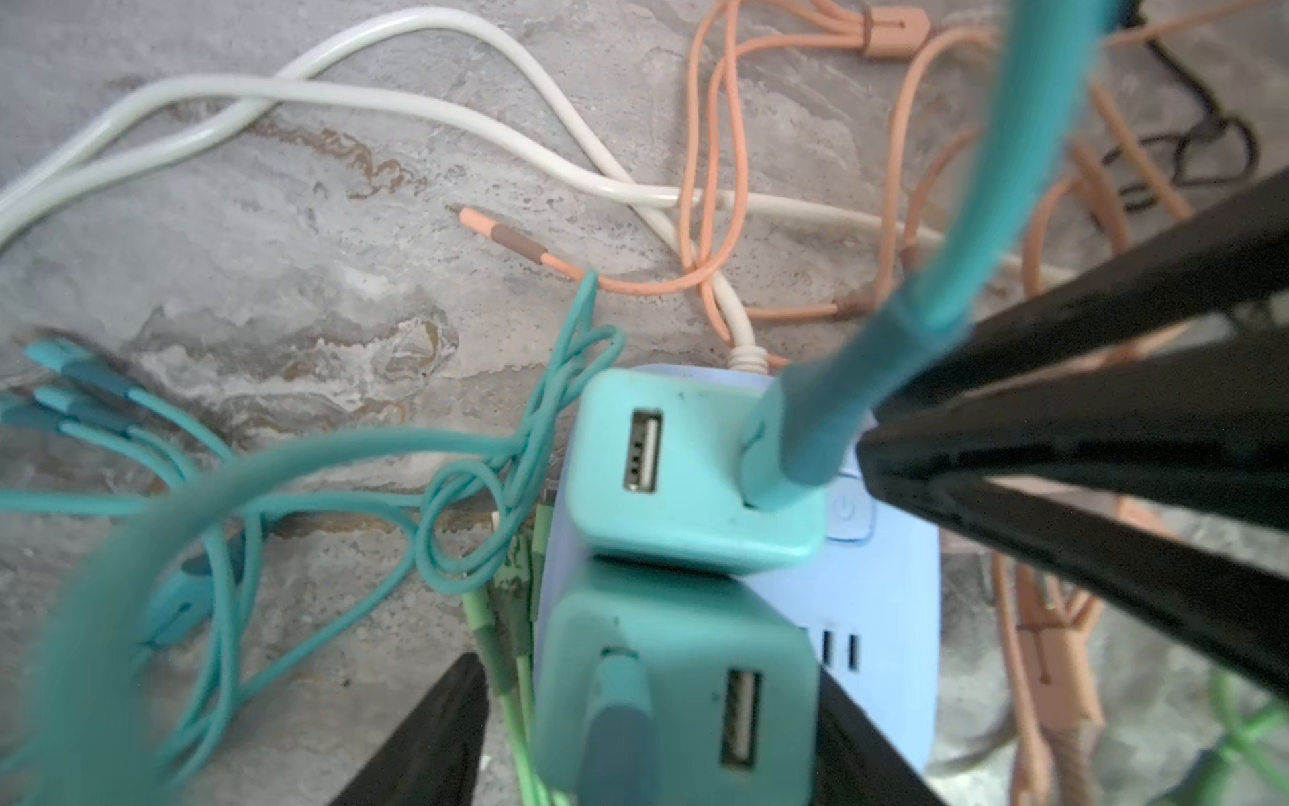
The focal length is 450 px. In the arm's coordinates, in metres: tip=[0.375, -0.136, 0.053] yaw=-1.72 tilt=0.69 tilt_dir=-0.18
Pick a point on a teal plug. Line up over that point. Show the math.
Teal plug: pixel (713, 678)
Where the gripper would land: (629, 674)
Gap right in the picture ≈ 0.011 m
Gap up in the picture ≈ 0.009 m
Picture right, in the arm's axes = (cos(yaw), sin(yaw)) = (cos(-1.72), sin(-1.72)) = (-0.149, -0.989)
Picture up, in the arm's axes = (-sin(yaw), cos(yaw)) = (0.989, -0.149)
Move = gap right · picture right + gap up · picture up = 0.011 · (-0.149, -0.989) + 0.009 · (0.989, -0.149) = (0.007, -0.012) m
New position = tip + move = (0.375, -0.136) + (0.007, -0.012) = (0.382, -0.148) m
Length of the move = √(0.007² + (-0.012)²) = 0.014 m
Lined up already (within 0.02 m)? 0.014 < 0.02, so yes
